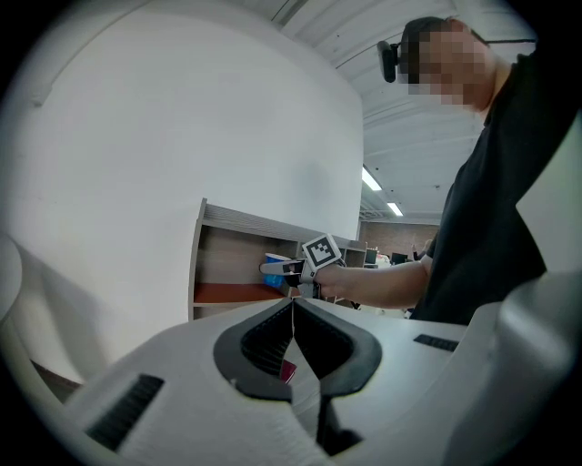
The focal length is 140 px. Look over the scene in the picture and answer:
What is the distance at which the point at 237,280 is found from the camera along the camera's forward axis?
478 millimetres

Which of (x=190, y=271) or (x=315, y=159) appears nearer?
(x=190, y=271)

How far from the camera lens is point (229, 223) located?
1.437 feet

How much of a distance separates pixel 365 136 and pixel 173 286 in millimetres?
2562

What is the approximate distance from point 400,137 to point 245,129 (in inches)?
87.24

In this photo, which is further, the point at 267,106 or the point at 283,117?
the point at 283,117

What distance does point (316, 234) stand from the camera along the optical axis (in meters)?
0.696

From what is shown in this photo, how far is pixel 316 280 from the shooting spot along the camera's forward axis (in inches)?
11.74

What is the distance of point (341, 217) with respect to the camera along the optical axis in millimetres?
846

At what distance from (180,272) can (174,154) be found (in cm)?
38.3

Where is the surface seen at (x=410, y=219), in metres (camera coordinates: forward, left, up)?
(4.061, -4.328, 0.413)

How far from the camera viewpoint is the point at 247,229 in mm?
367

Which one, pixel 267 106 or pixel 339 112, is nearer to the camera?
pixel 267 106

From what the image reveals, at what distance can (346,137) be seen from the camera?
86.7 centimetres

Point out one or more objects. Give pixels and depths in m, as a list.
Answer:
- cup (274, 281): 0.341 m
- shelf (239, 264): 0.482 m

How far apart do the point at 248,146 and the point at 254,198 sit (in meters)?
0.211

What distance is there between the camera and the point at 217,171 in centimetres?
41.6

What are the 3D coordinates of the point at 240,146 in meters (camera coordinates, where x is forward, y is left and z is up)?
(0.452, 0.191, 0.317)
